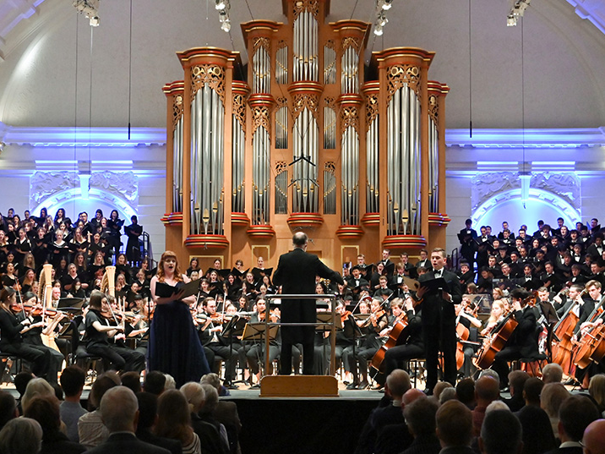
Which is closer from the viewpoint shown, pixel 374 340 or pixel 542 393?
pixel 542 393

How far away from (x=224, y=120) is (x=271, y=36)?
1656mm

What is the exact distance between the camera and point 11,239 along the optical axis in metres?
14.1

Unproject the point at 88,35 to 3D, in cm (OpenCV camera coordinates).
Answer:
(-422, -376, 1790)

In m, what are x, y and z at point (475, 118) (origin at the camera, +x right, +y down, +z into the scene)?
(3.37, -2.11, 17.67)

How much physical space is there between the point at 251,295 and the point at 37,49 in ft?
31.7

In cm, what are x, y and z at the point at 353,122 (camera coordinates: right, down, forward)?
(84, -172, 1484)

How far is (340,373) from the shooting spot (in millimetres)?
11513

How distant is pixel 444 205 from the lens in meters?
15.0

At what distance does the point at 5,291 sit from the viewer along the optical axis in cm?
869

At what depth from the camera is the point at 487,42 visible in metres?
17.8

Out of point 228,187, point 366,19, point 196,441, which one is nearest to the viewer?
point 196,441

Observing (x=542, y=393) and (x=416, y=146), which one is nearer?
(x=542, y=393)

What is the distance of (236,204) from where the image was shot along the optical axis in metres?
14.6

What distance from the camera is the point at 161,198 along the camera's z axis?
1757cm

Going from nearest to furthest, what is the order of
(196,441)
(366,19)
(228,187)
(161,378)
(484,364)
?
(196,441), (161,378), (484,364), (228,187), (366,19)

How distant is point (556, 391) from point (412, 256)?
10095 mm

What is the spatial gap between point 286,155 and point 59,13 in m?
6.26

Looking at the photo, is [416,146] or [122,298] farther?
[416,146]

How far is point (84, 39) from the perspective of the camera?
17899mm

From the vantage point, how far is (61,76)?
17.9 meters

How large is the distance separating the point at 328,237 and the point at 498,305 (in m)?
5.80

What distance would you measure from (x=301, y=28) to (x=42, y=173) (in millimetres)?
6102
